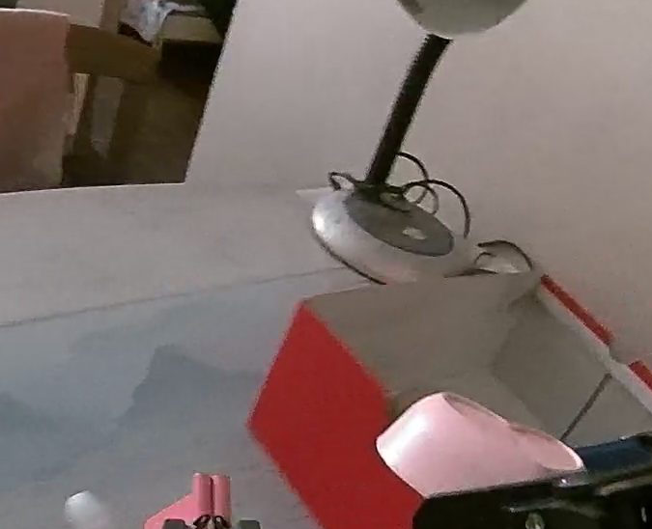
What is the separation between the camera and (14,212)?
1.961 feet

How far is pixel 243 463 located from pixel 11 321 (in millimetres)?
198

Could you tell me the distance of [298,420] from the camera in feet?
1.42

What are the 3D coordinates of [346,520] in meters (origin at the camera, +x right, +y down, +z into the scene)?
(0.014, 0.151, 0.407)

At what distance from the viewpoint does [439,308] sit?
53.6cm

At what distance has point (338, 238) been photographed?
2.365 ft

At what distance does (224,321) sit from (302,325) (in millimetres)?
151

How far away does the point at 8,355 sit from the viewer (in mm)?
452

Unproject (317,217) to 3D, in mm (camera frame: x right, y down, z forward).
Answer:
(-9, -49, 757)

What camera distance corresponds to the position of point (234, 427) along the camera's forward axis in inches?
18.45

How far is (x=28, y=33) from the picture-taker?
950 millimetres

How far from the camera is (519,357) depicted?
61.7 cm

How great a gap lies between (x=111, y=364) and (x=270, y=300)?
0.557ft

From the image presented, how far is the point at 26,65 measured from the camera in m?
0.97

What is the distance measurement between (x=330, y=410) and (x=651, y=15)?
2.144ft

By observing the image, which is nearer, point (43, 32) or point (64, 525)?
point (64, 525)

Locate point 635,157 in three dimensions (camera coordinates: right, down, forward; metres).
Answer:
(0.375, -0.137, 0.808)

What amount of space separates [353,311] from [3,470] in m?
0.24

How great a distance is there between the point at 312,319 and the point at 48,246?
10.68 inches
